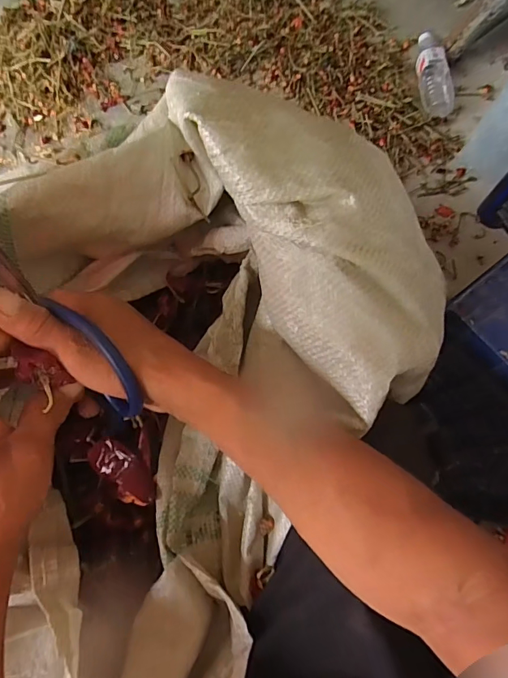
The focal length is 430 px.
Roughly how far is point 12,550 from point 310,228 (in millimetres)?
275

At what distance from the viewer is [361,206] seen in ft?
0.97

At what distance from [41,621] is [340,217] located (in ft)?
1.25

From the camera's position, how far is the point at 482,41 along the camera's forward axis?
101.9 centimetres

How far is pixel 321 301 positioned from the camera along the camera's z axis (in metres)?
0.30

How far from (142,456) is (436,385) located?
35.5 cm

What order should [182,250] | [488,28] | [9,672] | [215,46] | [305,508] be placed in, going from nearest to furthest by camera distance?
[305,508] < [9,672] < [182,250] < [488,28] < [215,46]

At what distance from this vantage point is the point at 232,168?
0.28 meters

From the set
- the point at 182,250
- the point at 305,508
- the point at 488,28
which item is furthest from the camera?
the point at 488,28

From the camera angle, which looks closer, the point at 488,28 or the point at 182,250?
the point at 182,250

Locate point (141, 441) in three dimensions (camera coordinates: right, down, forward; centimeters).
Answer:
(-10.8, 9.8, 41.7)

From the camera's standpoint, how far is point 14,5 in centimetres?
110.0

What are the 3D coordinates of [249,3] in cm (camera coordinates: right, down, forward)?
(-1.1, -85.0, 109.9)

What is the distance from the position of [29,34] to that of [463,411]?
1.26m

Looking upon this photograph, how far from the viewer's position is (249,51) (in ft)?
3.40

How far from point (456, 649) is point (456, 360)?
0.27 meters

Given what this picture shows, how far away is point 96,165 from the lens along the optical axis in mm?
336

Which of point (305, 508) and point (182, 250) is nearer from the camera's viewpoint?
point (305, 508)

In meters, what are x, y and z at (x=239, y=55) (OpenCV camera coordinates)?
(-0.036, -0.678, 1.039)

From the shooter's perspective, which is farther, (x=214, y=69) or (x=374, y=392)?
(x=214, y=69)

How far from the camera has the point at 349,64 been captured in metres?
1.03

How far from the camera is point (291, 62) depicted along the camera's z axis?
3.404 feet

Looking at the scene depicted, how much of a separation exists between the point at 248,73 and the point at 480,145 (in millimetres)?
562
